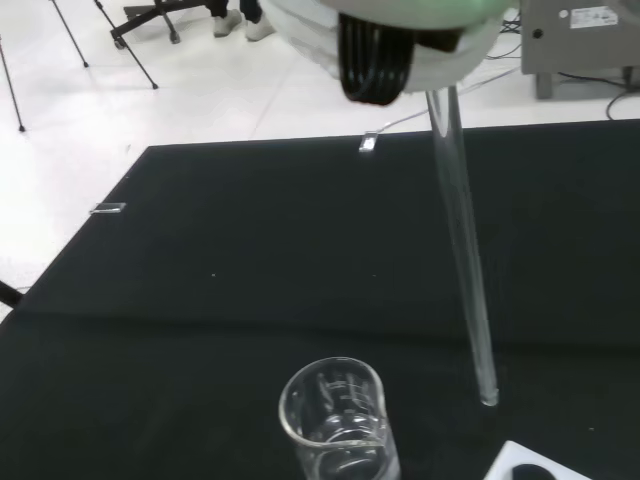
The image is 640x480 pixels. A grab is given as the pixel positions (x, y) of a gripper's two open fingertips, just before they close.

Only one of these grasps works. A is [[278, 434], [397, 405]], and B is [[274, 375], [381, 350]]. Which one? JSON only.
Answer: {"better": "A", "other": "misses"}

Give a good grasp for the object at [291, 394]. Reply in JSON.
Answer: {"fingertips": [[274, 446], [401, 400]]}

